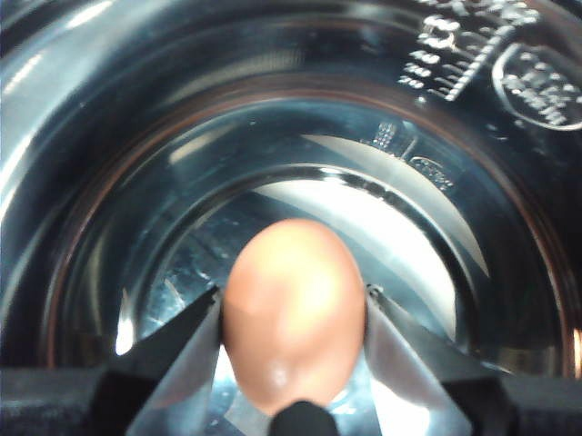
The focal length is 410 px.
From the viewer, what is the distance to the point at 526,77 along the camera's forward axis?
10.5 cm

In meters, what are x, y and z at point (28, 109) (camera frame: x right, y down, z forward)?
(-0.063, -0.025, 0.096)

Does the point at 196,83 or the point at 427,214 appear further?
the point at 427,214

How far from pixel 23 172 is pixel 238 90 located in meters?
0.07

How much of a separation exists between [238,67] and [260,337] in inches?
3.24

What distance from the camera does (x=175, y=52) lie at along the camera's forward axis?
0.11 metres

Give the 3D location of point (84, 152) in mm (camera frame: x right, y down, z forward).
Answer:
(-62, -19, 120)

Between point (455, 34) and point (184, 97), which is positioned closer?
point (455, 34)

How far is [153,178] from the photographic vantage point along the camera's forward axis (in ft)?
0.50

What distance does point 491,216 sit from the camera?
15.9 cm

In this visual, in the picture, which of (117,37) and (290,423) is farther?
(117,37)

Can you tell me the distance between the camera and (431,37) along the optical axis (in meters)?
0.11

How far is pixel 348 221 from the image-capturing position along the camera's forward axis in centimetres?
18.2

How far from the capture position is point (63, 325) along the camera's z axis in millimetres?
139

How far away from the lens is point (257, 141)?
0.17m

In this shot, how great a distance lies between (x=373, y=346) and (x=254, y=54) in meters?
0.09

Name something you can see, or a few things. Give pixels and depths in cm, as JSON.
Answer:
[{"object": "egg", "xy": [293, 313], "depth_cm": 10.6}]
